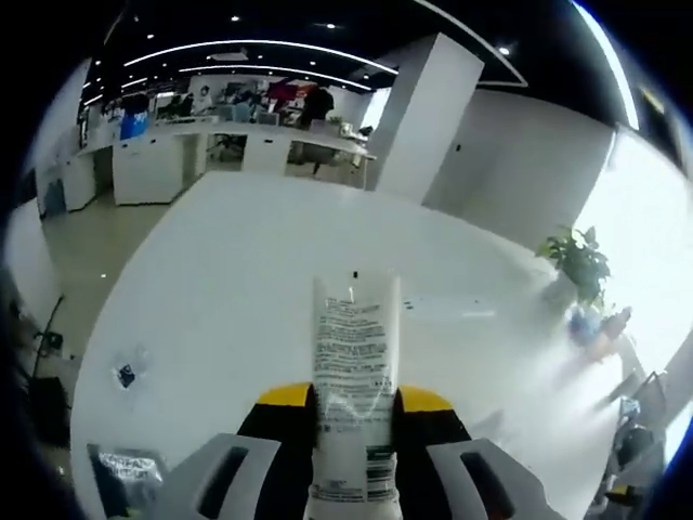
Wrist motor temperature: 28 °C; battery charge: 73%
Is the white tube near (354, 379) in excess of 13 centimetres from the lens?
No
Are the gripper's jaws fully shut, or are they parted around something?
The jaws are parted, closed only as far as the tube held between them.
What depth does the camera see the table near (217, 282) at?
28.9 centimetres
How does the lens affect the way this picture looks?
It is a fisheye view, with curved lines and dark corners around the edges.
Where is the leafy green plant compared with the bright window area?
The plant is next to the bright window area on the right side.
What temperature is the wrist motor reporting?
28 °C
